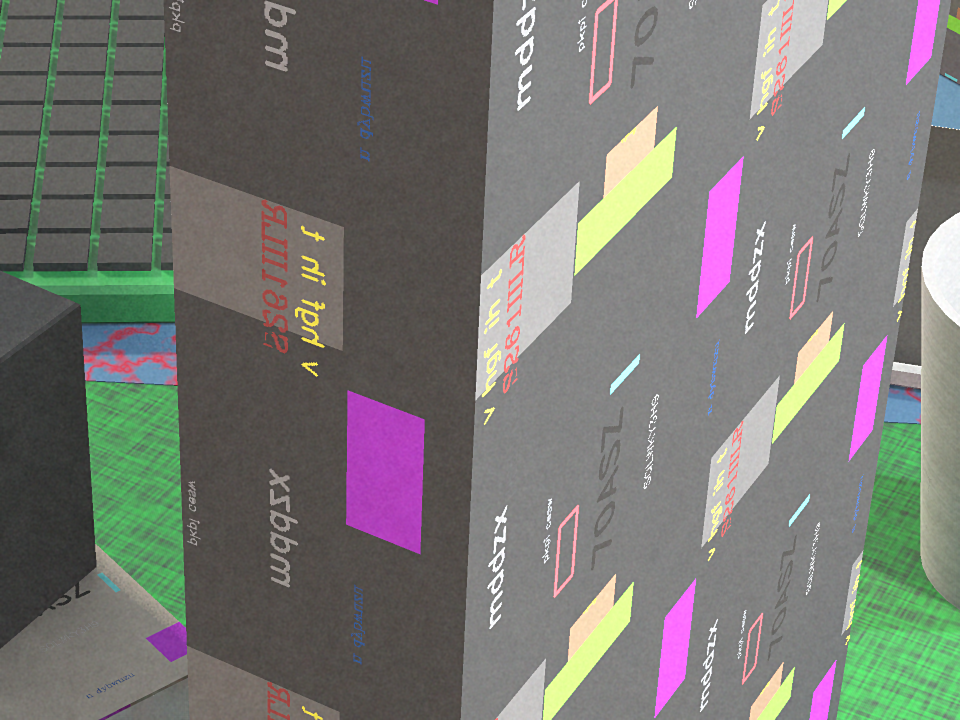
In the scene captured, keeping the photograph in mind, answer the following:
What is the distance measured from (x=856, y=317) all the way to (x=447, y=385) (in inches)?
7.44

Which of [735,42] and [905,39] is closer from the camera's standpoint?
[735,42]

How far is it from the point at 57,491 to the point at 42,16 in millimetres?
325

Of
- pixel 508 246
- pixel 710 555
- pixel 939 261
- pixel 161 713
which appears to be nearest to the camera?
pixel 508 246

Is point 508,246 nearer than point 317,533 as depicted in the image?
Yes

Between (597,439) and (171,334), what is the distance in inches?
14.74

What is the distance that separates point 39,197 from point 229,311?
438mm

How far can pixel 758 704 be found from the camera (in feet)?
1.956

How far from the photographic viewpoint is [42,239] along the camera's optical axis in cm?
81.1

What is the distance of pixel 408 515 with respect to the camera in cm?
41.4

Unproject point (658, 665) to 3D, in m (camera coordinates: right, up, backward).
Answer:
(0.035, -0.059, -0.519)

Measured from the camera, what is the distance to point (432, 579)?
16.47 inches

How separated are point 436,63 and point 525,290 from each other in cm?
4.6

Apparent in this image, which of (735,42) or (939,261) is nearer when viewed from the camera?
(735,42)

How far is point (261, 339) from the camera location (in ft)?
1.346

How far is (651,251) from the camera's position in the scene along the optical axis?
0.440 meters

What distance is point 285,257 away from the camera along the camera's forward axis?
399 millimetres

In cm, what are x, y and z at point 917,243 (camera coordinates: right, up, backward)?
(13.8, 3.7, -84.3)

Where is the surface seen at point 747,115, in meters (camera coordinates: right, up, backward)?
(0.046, 0.042, -0.460)

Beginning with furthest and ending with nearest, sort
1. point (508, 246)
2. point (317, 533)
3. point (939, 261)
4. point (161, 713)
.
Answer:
1. point (939, 261)
2. point (161, 713)
3. point (317, 533)
4. point (508, 246)

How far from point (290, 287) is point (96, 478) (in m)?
0.357

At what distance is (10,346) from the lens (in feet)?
1.980

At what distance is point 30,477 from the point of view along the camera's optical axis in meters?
0.626
